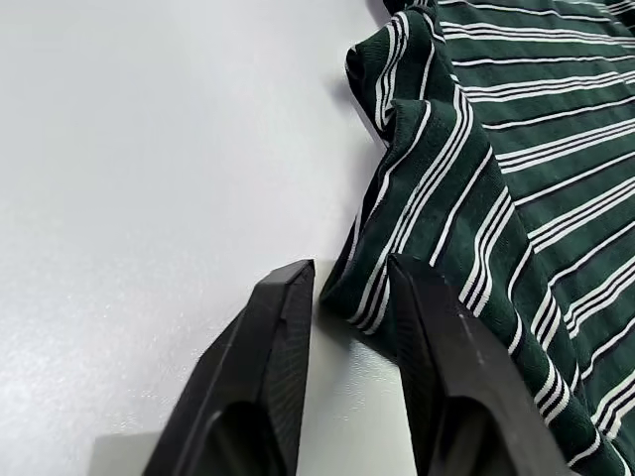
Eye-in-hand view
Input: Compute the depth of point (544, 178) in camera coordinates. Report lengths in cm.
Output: Approximately 18.0 cm
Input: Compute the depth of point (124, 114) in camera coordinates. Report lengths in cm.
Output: Approximately 10.6 cm
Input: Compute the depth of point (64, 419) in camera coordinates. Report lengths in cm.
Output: Approximately 7.7 cm
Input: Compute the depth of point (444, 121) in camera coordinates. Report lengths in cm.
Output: Approximately 12.8 cm
